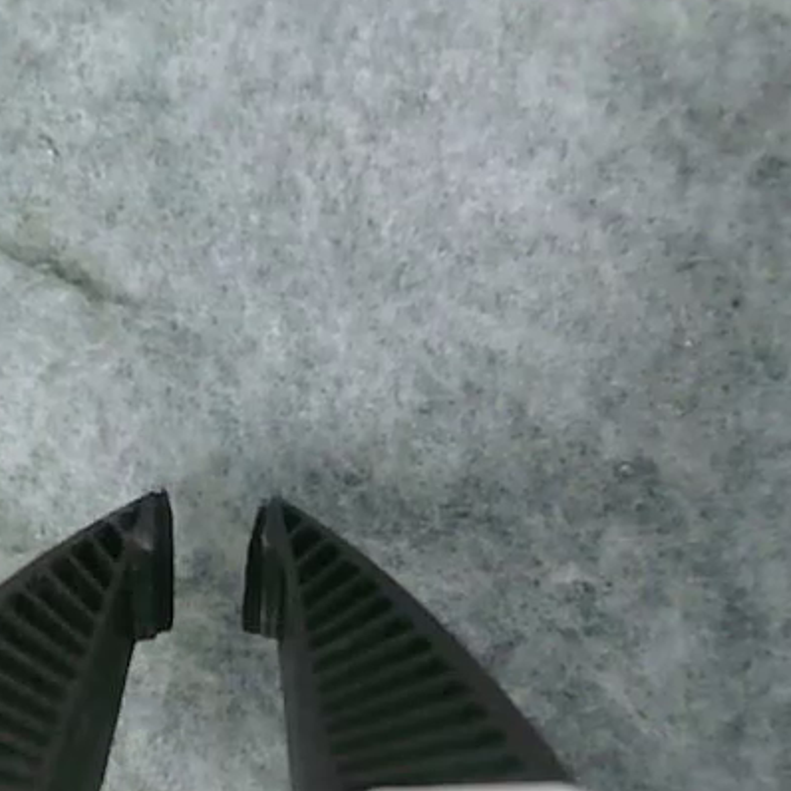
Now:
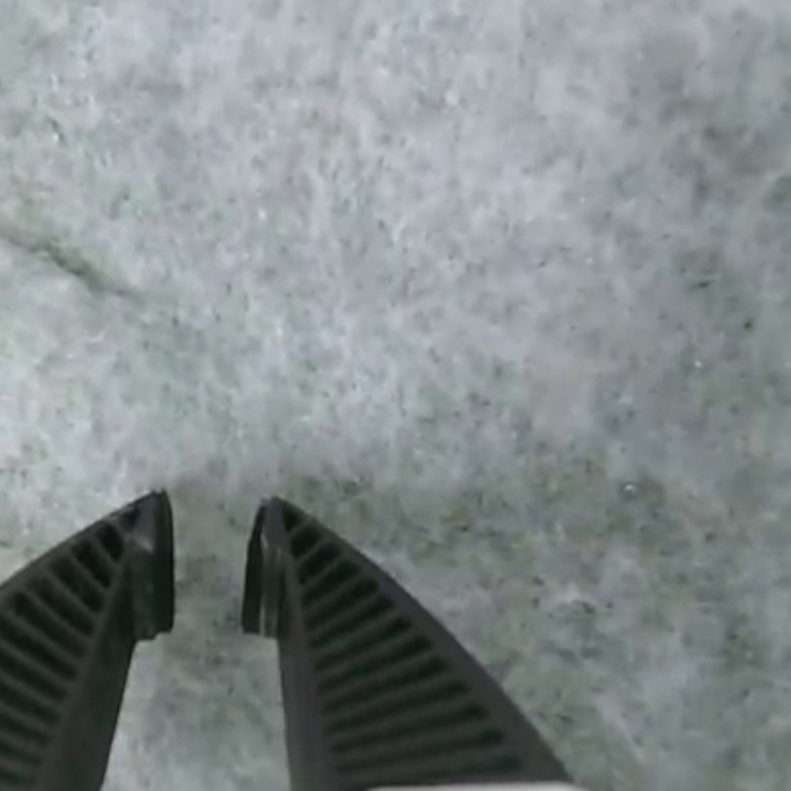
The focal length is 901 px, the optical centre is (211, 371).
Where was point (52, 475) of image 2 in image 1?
[62, 481]
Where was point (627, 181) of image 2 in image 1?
[610, 168]
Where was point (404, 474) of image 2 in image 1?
[402, 463]
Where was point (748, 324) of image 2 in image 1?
[736, 303]
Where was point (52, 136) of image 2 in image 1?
[47, 151]
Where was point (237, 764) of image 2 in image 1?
[253, 752]
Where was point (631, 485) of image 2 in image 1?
[625, 465]
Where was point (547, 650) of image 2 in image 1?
[549, 630]
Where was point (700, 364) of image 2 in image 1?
[690, 344]
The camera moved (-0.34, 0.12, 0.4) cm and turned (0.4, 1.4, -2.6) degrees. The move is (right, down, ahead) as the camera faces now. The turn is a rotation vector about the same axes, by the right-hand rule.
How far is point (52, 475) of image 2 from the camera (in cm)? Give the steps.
In image 1: (62, 481)
Lens distortion: small
With the camera's turn undone = (62, 481) rotated by (-0.4, -1.4, 2.6) degrees = (34, 480)
Parallax in x = 34 - 52 = -18 px
Pixels from centre = 34 - 211 = -177 px
Depth = (focal length * move right - pixels from centre * move ahead) / parallax = (901 * (-0.34) - (-177) * 0.4) / (-18) = (-306.34 - (-70.8)) / (-18) = -235.54 / (-18) = 13.1 cm
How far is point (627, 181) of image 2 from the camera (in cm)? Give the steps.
In image 1: (610, 168)
Lens distortion: small
With the camera's turn undone = (610, 168) rotated by (-0.4, -1.4, 2.6) degrees = (592, 194)
Parallax in x = 592 - 627 = -35 px
Pixels from centre = 592 - 211 = 381 px
Depth = (focal length * move right - pixels from centre * move ahead) / parallax = (901 * (-0.34) - 381 * 0.4) / (-35) = (-306.34 - 152.4) / (-35) = -458.74 / (-35) = 13.1 cm
